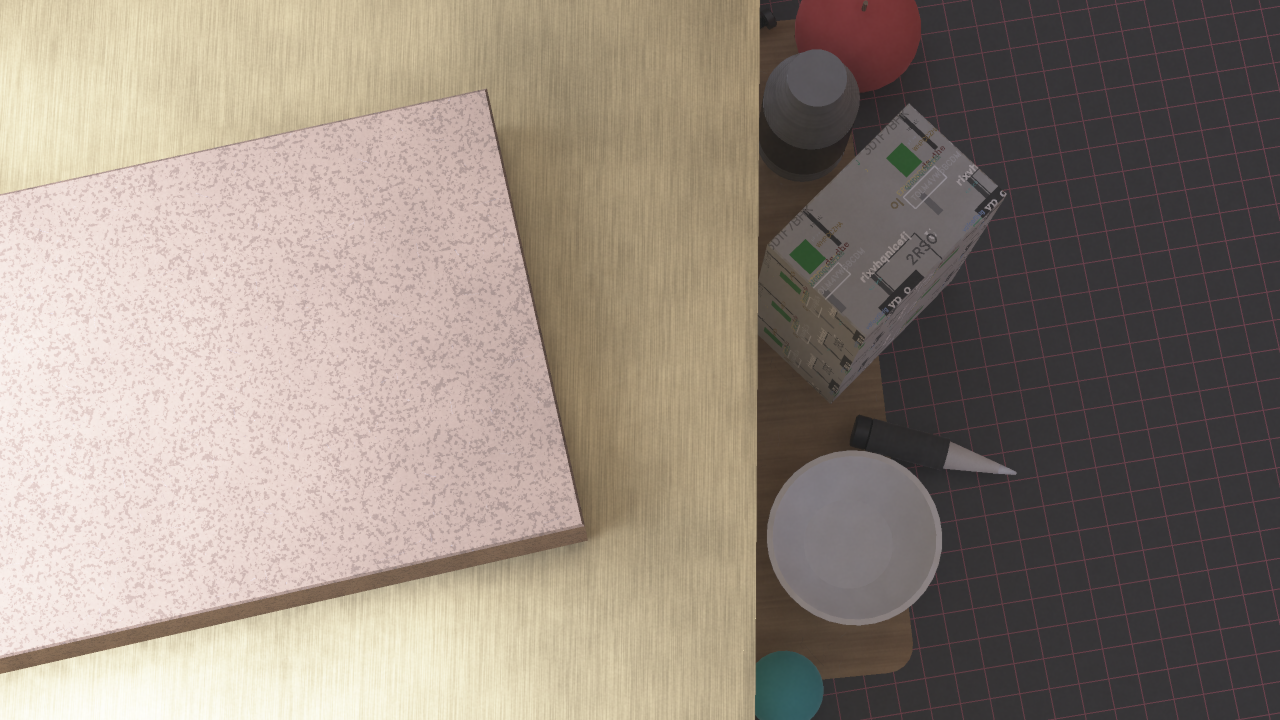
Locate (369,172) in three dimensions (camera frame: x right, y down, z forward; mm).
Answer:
(-86, -60, 690)

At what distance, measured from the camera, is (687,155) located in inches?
29.03

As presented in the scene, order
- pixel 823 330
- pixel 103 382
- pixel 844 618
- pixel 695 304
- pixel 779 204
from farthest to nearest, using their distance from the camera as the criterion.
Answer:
1. pixel 779 204
2. pixel 844 618
3. pixel 823 330
4. pixel 695 304
5. pixel 103 382

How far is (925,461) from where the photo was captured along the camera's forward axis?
3.748ft

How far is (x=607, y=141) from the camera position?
2.422 feet

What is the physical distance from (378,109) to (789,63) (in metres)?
0.413

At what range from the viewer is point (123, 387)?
67.7 centimetres

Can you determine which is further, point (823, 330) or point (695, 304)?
point (823, 330)

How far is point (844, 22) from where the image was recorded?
1139 mm

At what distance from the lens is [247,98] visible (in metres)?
0.741

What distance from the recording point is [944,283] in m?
1.140

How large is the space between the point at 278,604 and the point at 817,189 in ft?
1.854

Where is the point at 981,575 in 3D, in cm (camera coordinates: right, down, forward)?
(18.0, 11.4, 114.5)

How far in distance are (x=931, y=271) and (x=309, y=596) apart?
0.405 m

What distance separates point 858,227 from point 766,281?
74 millimetres

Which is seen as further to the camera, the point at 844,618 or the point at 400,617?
the point at 844,618

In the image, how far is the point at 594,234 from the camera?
2.402ft
